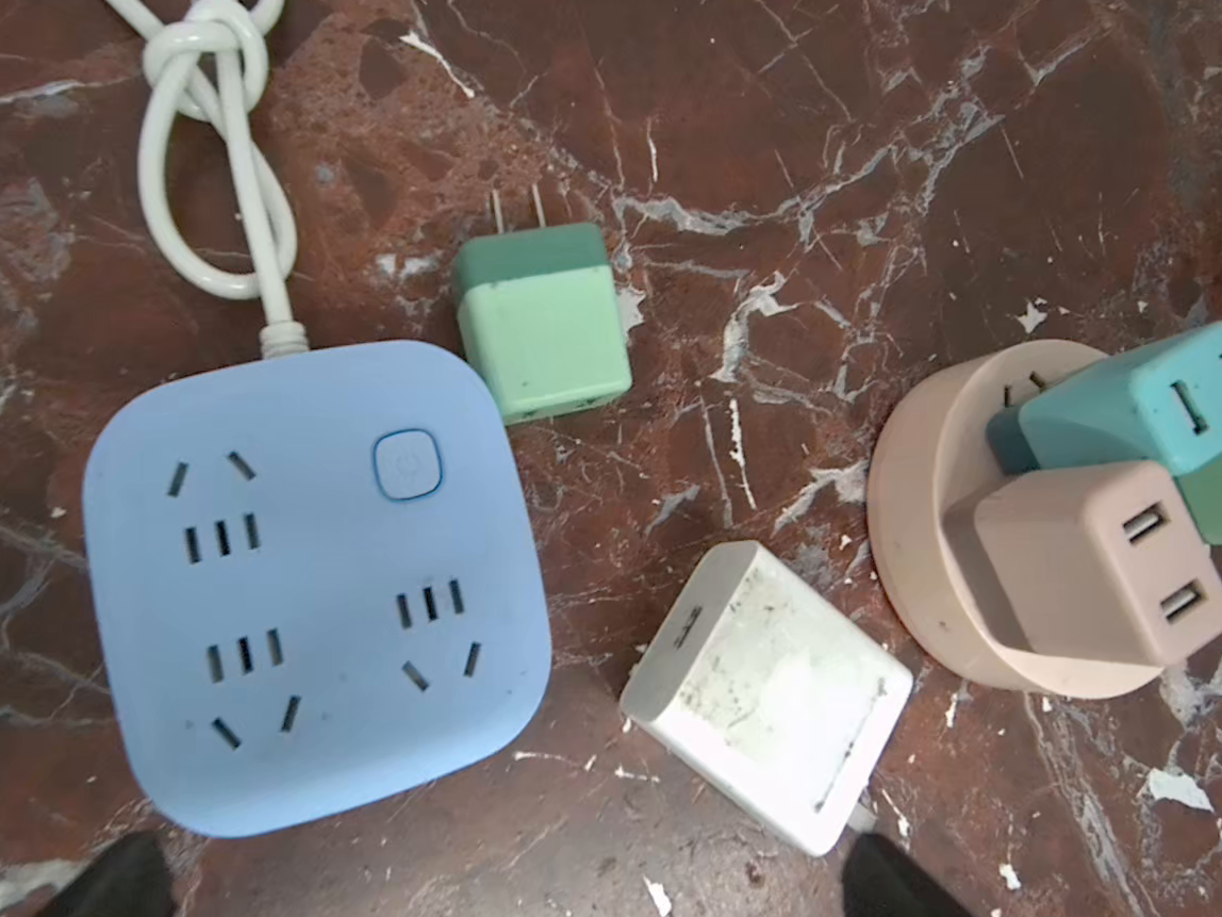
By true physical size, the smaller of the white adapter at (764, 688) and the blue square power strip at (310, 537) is the white adapter.
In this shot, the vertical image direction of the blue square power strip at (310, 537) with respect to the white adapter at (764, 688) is up.
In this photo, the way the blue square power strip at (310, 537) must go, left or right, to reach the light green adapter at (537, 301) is right.
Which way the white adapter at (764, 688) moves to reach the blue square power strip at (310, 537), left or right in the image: left.
